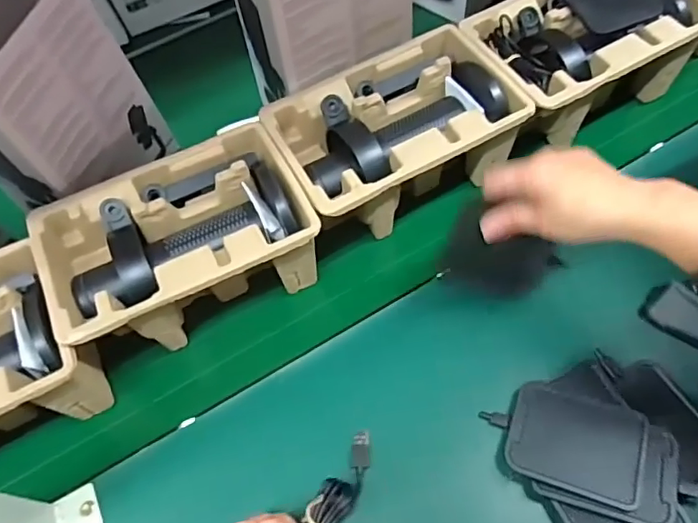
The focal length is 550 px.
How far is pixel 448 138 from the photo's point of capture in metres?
0.506

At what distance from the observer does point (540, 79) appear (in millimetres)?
538

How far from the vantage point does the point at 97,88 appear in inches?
20.27

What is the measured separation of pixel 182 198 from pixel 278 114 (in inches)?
4.85

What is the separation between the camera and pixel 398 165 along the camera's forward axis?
19.33 inches

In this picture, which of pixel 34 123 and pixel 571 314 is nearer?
pixel 34 123

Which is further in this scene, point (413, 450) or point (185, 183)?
point (413, 450)

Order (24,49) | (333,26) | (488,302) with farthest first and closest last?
(488,302)
(333,26)
(24,49)

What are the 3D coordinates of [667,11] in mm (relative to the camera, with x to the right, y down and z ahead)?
(329, -258, 566)

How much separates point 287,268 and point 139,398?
0.188 m

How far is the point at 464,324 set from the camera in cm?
57.5

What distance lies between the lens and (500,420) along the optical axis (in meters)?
0.460

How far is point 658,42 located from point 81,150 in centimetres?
56.4

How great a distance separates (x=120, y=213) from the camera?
1.616 ft

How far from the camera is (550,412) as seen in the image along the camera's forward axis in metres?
0.450

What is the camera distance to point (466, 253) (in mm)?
567

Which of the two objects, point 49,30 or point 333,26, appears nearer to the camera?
point 49,30

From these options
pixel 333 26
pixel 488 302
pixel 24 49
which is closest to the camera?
pixel 24 49

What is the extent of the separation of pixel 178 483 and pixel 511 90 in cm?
49.3

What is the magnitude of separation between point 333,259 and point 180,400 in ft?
0.682

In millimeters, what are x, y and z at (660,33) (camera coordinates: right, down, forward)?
(308, -225, 541)

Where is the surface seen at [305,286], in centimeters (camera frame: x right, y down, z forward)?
(-4.3, 2.5, 54.6)

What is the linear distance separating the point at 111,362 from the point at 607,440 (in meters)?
0.443
